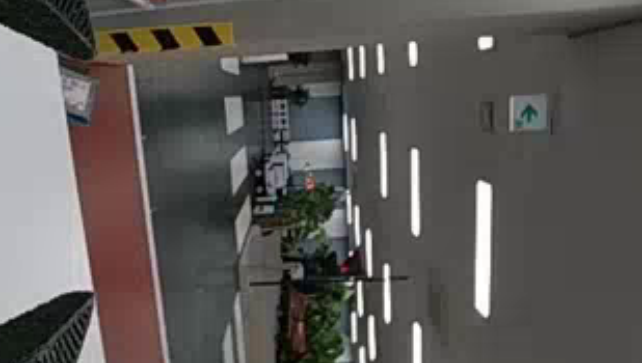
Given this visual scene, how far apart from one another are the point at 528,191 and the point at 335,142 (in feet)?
28.826

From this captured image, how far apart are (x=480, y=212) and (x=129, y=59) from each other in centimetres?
331.4

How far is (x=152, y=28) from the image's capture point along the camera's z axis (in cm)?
190.3

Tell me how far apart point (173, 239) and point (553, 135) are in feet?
9.583

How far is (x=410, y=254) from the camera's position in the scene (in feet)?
24.104

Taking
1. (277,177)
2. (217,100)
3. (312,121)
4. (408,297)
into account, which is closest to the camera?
(217,100)

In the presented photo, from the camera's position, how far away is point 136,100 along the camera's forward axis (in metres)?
2.978

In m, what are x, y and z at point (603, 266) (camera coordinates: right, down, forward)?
(1.574, 0.478, 2.691)

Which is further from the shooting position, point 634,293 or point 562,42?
point 562,42

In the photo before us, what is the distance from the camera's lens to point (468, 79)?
4506 mm

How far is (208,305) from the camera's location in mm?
4733

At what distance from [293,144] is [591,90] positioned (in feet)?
31.773

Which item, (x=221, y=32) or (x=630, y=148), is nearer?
(x=221, y=32)

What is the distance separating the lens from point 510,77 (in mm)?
3630

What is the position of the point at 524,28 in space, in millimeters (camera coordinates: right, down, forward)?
(1020, -779, 2367)

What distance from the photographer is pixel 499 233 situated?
4020 millimetres

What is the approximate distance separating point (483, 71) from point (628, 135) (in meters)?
1.868

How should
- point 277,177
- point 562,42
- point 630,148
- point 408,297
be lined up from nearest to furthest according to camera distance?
point 630,148 → point 562,42 → point 408,297 → point 277,177

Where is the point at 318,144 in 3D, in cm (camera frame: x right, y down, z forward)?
(-9.1, -100.1, 1208.9)

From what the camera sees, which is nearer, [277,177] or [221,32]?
[221,32]

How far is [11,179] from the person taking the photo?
37.6 centimetres

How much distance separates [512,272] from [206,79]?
3.908 m

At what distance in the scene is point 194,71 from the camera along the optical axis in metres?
4.785
